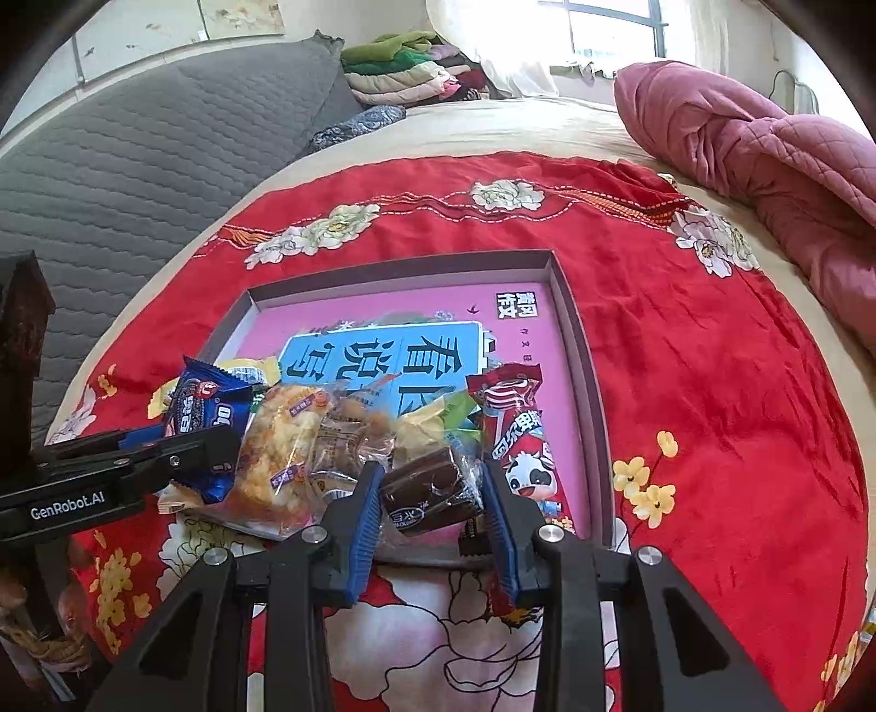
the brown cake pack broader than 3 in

Nope.

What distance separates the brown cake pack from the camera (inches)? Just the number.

4.2

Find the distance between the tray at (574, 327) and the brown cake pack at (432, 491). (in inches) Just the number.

5.7

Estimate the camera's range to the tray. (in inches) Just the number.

7.8

